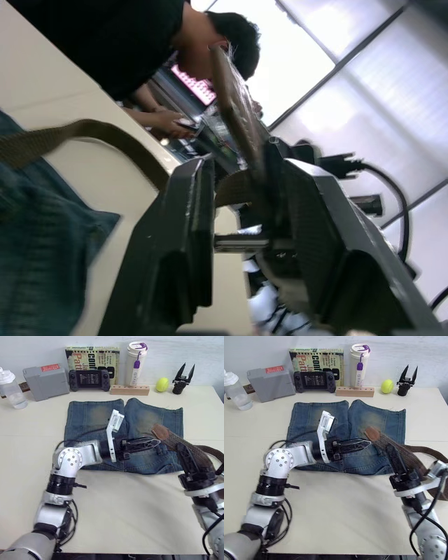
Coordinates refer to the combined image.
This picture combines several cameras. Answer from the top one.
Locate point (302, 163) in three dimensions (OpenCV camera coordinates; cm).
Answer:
(2.6, -0.1, 9.3)

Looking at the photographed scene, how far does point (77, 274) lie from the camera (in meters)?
0.205

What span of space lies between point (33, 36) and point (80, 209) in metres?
0.367

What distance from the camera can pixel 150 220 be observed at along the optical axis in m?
0.066

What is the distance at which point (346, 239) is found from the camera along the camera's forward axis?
6.0 centimetres

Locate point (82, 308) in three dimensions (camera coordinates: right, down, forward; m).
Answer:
(-0.102, 0.103, 0.198)

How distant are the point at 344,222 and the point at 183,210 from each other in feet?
0.123

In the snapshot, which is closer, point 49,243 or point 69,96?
point 49,243

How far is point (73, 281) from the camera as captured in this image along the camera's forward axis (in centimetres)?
20.1

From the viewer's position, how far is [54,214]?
213 millimetres

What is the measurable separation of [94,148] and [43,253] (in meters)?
0.195

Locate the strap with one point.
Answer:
(238,105)

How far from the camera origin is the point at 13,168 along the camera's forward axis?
233mm

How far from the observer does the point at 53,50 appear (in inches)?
18.21

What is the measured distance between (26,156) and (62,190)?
4.5 centimetres

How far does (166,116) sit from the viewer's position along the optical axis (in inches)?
39.22

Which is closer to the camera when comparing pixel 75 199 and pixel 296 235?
pixel 296 235

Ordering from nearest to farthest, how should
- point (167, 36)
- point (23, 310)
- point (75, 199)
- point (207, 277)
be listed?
point (207, 277) < point (23, 310) < point (75, 199) < point (167, 36)

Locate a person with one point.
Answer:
(141, 35)
